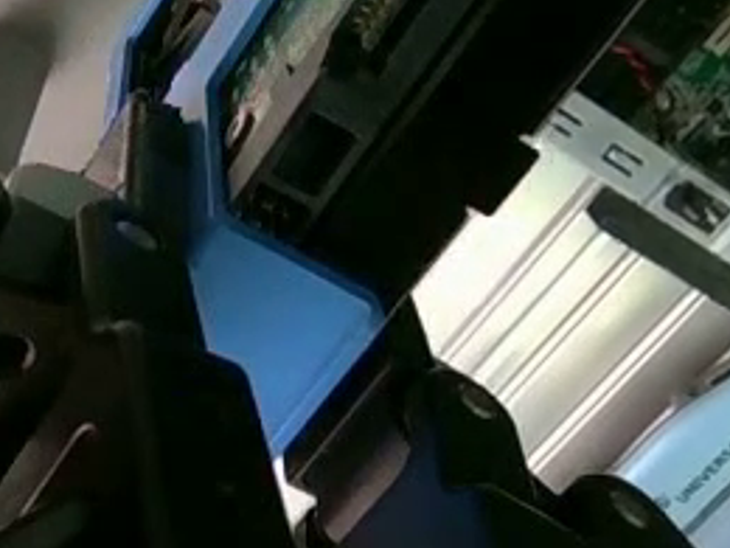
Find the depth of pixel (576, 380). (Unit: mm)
Maybe 575 mm.

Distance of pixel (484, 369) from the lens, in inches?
It's about 22.2 in away.

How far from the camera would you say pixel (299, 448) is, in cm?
The depth is 13.9 cm.

